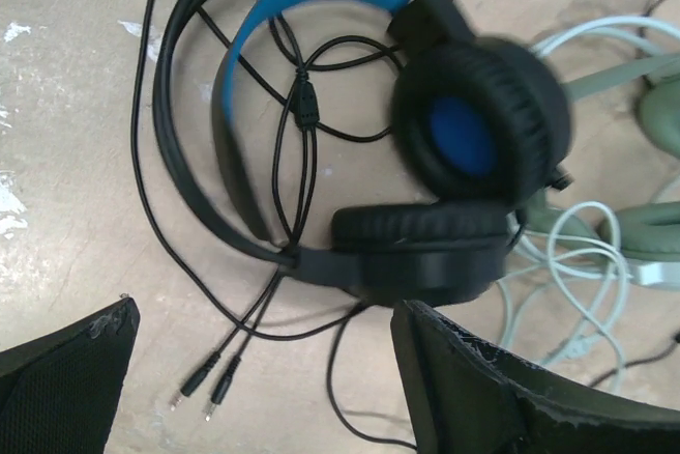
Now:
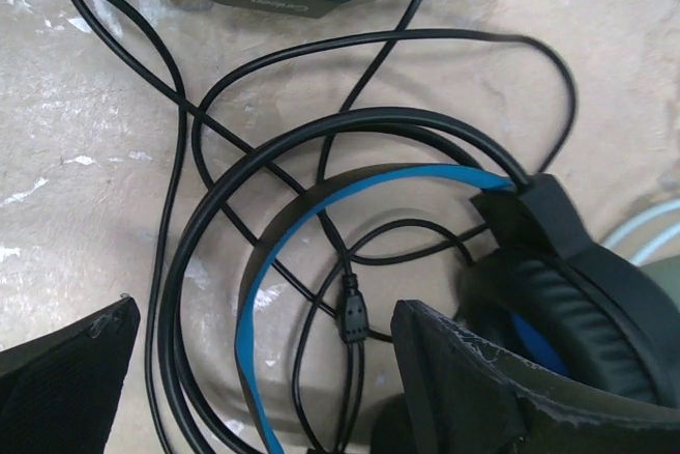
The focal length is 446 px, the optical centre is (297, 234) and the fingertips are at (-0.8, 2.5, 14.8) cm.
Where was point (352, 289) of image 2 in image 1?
[304, 78]
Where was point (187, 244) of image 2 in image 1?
[170, 33]
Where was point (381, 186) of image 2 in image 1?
[324, 4]
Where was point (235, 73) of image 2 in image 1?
out of view
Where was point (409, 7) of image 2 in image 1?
out of view
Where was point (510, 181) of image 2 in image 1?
out of view
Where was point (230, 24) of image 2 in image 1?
out of view
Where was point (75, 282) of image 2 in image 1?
[74, 60]
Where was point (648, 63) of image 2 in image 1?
out of view
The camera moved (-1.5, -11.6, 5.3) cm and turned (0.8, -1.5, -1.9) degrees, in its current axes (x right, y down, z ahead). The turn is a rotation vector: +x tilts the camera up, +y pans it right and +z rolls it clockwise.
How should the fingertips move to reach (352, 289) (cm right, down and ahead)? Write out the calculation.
In image 1: (304, 78)
Lens distortion: small
Without the rotation = (304, 78) rotated by (-0.8, 1.5, 1.9) degrees = (321, 85)
Parallax in y = 85 - 289 = -204 px
Pixels from centre = 85 - 234 = -149 px
Depth = (focal length * move down - pixels from centre * move ahead) / parallax = (446 * (-11.6) - (-149) * 5.3) / (-204) = (-5173.6 - (-789.7)) / (-204) = -4383.9 / (-204) = 21.5 cm
Right of the camera = (x - centre x) * depth / focal length = (352 - 297) * 21.5 / 446 = 2.7 cm
Down from the camera = (y - centre y) * depth / focal length = (289 - 234) * 21.5 / 446 = 2.7 cm
From the fingertips = (right, down, depth) - fingertips = (2.7, 2.7, 21.5) - (-0.8, 2.5, 14.8) = (3.5, 0.2, 6.7) cm
If I closed now, would that point be between the fingertips? no
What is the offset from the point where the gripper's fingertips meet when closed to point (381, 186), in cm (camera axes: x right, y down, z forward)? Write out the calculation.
In image 1: (324, 4)
Lens distortion: small
Without the rotation = (324, 4) rotated by (-0.8, 1.5, 1.9) degrees = (343, 13)
Parallax in y = 13 - 186 = -173 px
Pixels from centre = 13 - 234 = -221 px
Depth = (focal length * move down - pixels from centre * move ahead) / parallax = (446 * (-11.6) - (-221) * 5.3) / (-173) = (-5173.6 - (-1171.3)) / (-173) = -4002.3 / (-173) = 23.1 cm
Right of the camera = (x - centre x) * depth / focal length = (381 - 297) * 23.1 / 446 = 4.4 cm
Down from the camera = (y - centre y) * depth / focal length = (186 - 234) * 23.1 / 446 = -2.5 cm
From the fingertips = (right, down, depth) - fingertips = (4.4, -2.5, 23.1) - (-0.8, 2.5, 14.8) = (5.2, -5.0, 8.3) cm
If I closed now, would that point be between the fingertips? no
